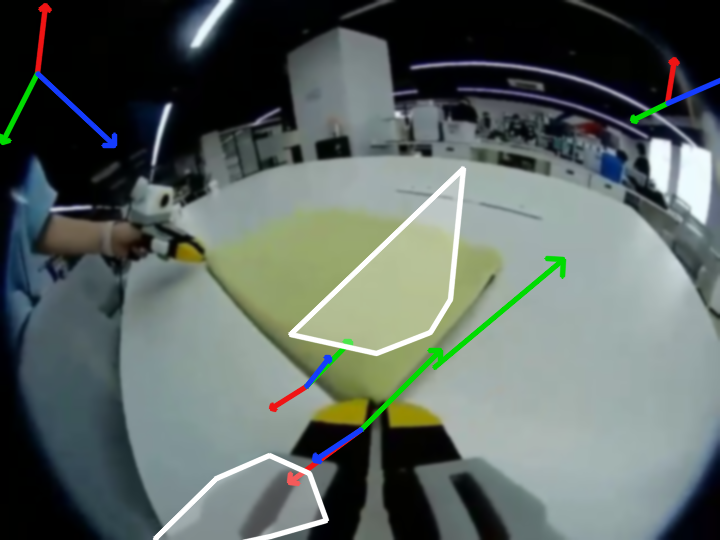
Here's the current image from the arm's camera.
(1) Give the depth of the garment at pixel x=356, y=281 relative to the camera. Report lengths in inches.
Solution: 8.2 in.
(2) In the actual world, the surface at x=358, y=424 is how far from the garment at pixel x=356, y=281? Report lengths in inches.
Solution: 5.5 in.
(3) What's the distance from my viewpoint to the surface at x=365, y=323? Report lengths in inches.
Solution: 6.5 in.
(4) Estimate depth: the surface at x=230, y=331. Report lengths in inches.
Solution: 7.2 in.
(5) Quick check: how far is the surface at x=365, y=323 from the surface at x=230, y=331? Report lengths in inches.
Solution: 4.9 in.
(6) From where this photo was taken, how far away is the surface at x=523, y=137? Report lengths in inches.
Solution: 144.1 in.
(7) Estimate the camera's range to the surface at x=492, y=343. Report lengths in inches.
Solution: 5.8 in.
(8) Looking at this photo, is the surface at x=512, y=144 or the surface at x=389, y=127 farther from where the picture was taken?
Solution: The surface at x=512, y=144.
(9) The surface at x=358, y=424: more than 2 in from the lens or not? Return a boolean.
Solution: True
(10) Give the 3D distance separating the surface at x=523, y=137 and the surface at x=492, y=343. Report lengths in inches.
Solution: 229.7 in.
